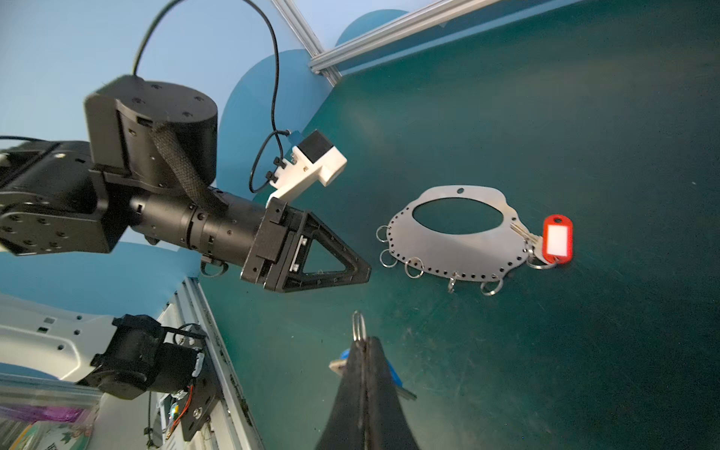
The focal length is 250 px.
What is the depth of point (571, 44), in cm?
35.5
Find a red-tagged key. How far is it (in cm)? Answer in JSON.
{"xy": [556, 225], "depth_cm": 24.1}
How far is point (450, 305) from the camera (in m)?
0.261
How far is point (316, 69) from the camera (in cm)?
80.0
